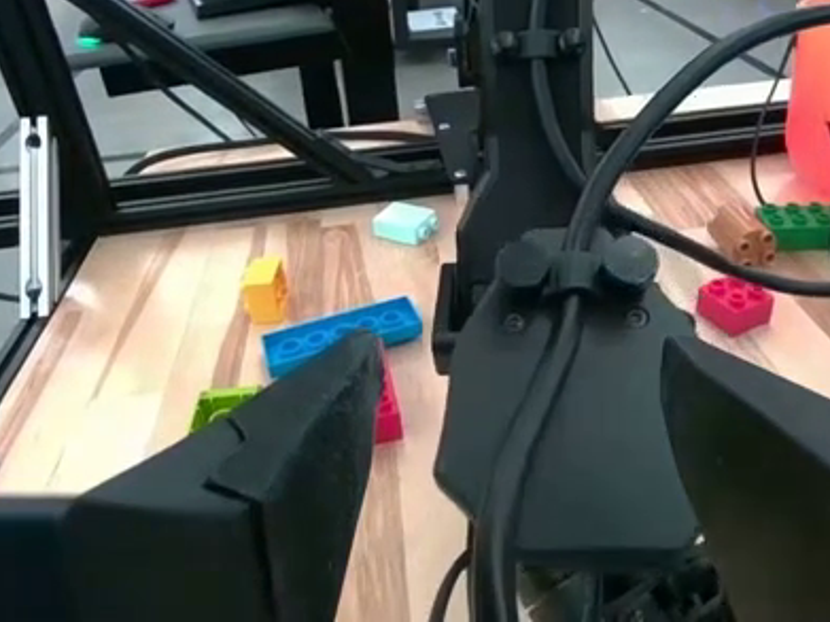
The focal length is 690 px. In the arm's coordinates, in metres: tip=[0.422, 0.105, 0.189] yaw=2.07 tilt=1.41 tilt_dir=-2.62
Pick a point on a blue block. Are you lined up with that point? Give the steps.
Blue block: pixel (387, 315)
Spot straight below the gripper: (531, 541)
Offset right in the picture ≈ -0.071 m
Offset up in the picture ≈ 0.270 m
Picture right, in the arm's axes = (cos(yaw), sin(yaw)) = (cos(2.07), sin(2.07)) = (-0.479, 0.878)
Picture up, in the arm's axes = (-sin(yaw), cos(yaw)) = (-0.878, -0.479)
Move = offset right × picture right + offset up × picture up = -0.071 × (-0.479, 0.878) + 0.270 × (-0.878, -0.479) = (-0.203, -0.192) m
New position = tip + move = (0.422, 0.105) + (-0.203, -0.192) = (0.219, -0.087) m
Distance to move = √((-0.203)² + (-0.192)²) = 0.279 m
Lined up (within 0.02 m)? 0.279 ≥ 0.02, so no
